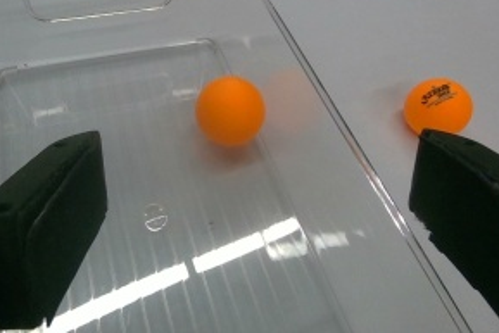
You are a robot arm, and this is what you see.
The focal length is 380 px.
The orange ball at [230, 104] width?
39 mm.
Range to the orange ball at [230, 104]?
202 mm.
